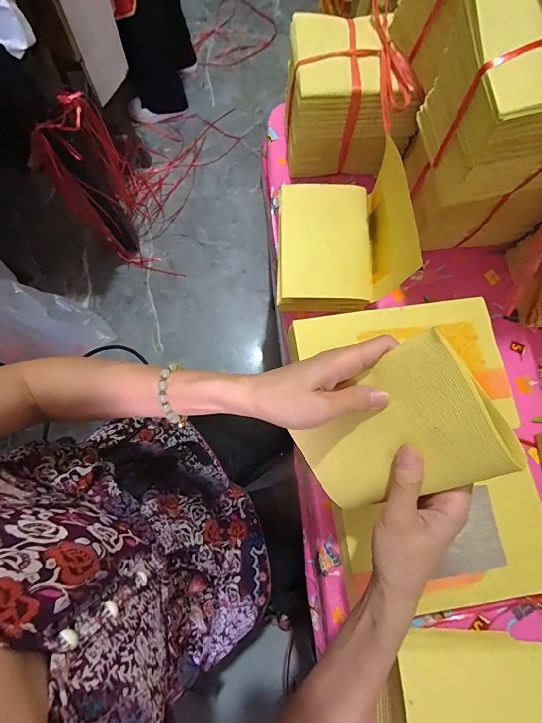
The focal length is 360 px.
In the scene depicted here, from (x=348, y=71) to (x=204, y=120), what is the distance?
125.0 cm

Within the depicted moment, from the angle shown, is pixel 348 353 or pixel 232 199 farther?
pixel 232 199

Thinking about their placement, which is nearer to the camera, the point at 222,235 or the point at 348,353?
the point at 348,353

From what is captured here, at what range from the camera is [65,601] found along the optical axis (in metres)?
0.228

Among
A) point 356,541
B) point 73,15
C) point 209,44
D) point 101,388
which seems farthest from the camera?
point 209,44

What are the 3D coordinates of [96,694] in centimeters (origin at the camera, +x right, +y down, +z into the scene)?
(-10.6, 20.2, 21.9)

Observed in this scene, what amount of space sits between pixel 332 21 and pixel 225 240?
93.3 cm

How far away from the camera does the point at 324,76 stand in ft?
1.401

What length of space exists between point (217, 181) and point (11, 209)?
0.702 m

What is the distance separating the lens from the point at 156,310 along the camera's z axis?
51.15 inches

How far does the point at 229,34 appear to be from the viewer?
149.1 cm

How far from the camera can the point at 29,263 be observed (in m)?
1.301

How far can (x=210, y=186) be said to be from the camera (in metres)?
1.373

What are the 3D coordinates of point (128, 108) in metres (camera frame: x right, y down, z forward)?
(-0.538, -0.960, 1.367)

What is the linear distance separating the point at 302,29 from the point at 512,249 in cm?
40.1

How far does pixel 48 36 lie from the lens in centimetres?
92.8

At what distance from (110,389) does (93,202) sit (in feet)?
3.149

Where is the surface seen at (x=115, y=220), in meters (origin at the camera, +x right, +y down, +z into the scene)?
(-0.481, -0.436, 1.115)

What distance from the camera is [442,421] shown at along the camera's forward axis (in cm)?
26.2

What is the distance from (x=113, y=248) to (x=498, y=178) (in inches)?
49.93

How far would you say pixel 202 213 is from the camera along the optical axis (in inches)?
53.27

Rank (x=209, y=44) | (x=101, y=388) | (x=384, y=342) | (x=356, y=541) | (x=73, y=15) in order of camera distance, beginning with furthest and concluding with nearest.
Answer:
1. (x=209, y=44)
2. (x=73, y=15)
3. (x=356, y=541)
4. (x=101, y=388)
5. (x=384, y=342)

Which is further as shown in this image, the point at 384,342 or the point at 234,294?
the point at 234,294
